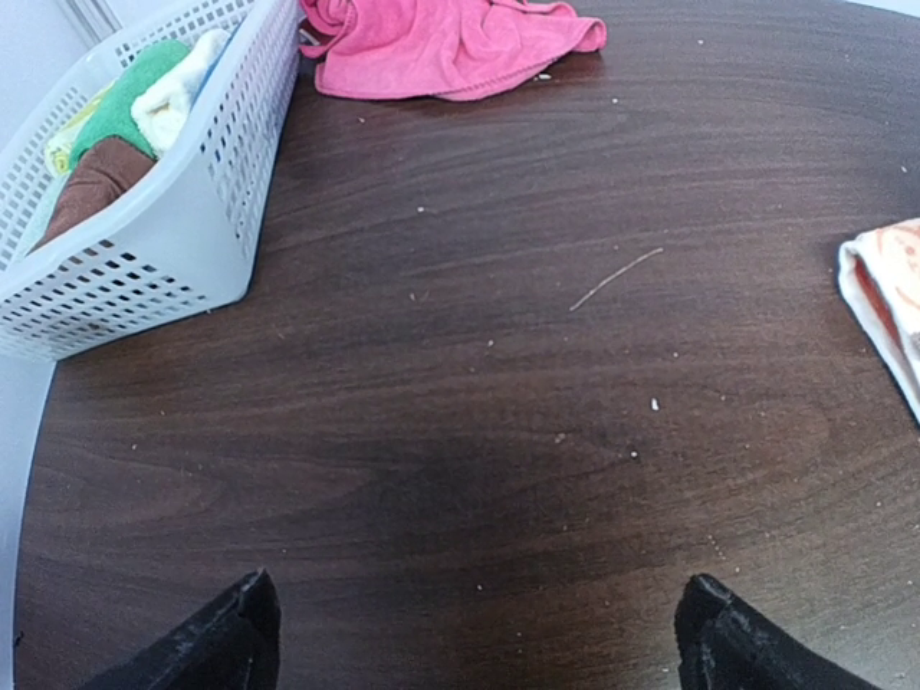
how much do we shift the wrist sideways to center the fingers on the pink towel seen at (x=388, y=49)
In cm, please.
For the pink towel seen at (x=388, y=49): 7.0 centimetres to the left.
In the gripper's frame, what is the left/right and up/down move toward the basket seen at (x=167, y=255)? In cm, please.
To line the gripper up with the basket seen at (x=167, y=255) in its own frame, it should move 13.3 centimetres to the left and 5.5 centimetres up.
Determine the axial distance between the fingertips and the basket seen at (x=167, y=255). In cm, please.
11.5 centimetres.
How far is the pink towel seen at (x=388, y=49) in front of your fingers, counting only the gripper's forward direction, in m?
Roughly 0.331 metres.
